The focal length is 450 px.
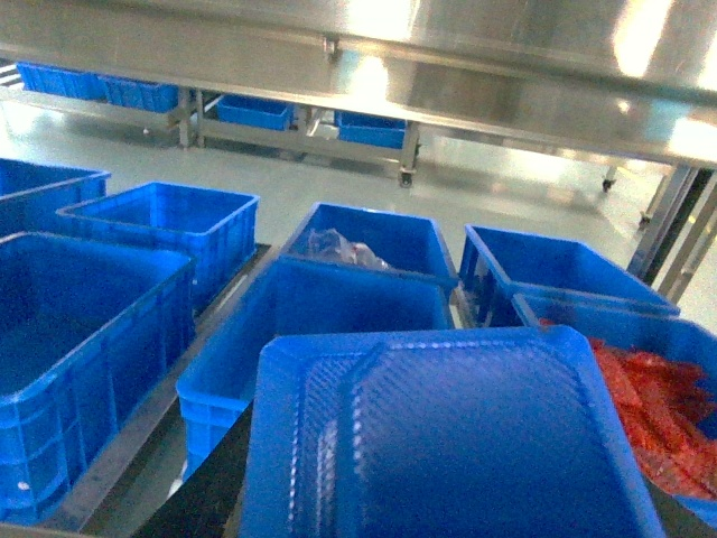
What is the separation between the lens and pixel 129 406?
621mm

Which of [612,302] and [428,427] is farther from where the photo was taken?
[612,302]

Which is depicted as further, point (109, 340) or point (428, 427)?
point (109, 340)

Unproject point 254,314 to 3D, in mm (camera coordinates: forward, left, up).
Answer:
(707, 178, -57)

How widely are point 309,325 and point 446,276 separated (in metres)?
0.291

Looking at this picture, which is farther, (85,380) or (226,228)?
(226,228)

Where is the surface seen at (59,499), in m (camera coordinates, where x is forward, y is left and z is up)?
(0.494, 0.340, -0.244)

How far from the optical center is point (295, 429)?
0.080 meters

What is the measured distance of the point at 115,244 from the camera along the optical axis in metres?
0.800

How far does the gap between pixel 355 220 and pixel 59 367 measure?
90.6cm

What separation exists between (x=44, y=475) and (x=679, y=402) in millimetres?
900

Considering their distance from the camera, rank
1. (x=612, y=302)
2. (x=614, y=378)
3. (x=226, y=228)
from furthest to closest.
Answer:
(x=226, y=228) > (x=612, y=302) > (x=614, y=378)

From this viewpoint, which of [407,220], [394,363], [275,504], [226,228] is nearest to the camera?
[275,504]

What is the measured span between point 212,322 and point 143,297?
0.954 feet

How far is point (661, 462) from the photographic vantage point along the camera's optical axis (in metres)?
0.562

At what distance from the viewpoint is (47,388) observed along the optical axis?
452mm

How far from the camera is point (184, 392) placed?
1.474ft

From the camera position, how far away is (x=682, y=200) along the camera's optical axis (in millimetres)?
1013

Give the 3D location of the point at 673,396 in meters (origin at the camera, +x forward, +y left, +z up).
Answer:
(0.749, -0.510, -0.198)

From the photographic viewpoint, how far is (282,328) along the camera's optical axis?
34.49 inches

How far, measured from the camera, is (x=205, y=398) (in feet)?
1.460

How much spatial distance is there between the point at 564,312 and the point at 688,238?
0.467 m
